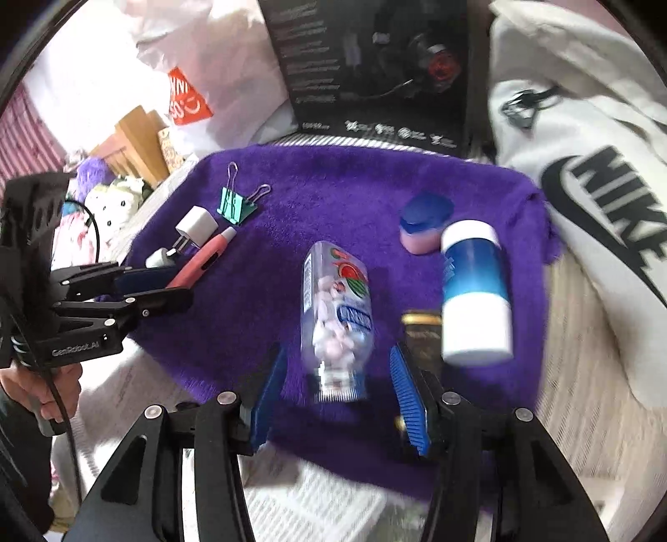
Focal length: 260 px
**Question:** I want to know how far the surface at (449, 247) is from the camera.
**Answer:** approximately 0.125 m

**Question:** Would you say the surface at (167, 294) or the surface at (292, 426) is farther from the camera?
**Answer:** the surface at (167, 294)

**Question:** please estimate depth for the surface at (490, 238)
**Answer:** approximately 0.120 m

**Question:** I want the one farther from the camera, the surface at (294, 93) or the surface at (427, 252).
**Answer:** the surface at (294, 93)

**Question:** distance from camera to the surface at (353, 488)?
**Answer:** approximately 0.102 m

